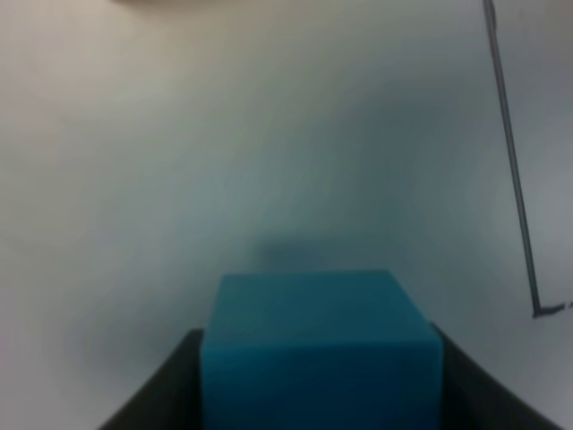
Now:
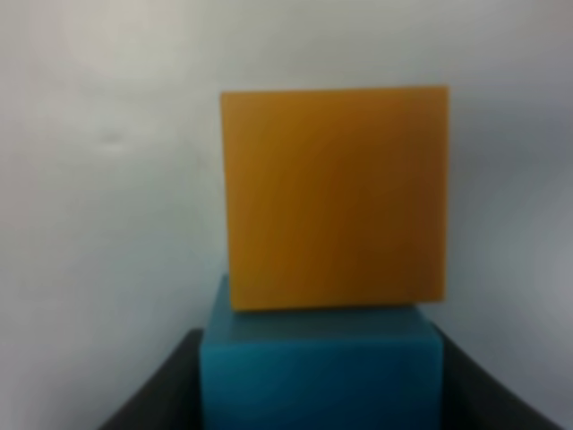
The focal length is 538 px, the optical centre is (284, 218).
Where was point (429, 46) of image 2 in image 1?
out of view
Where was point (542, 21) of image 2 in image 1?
out of view
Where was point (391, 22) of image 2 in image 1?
out of view
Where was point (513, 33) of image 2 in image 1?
out of view
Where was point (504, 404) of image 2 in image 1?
on the gripper
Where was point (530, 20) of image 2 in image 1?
out of view
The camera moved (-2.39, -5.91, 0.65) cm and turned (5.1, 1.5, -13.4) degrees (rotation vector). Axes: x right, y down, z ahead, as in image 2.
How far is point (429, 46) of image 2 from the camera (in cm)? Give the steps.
Match in image 1: out of view, so can't triangulate
Depth by eye: about 13.0 cm
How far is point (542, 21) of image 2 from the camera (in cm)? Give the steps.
Match in image 1: out of view, so can't triangulate
Depth by eye: about 13.0 cm
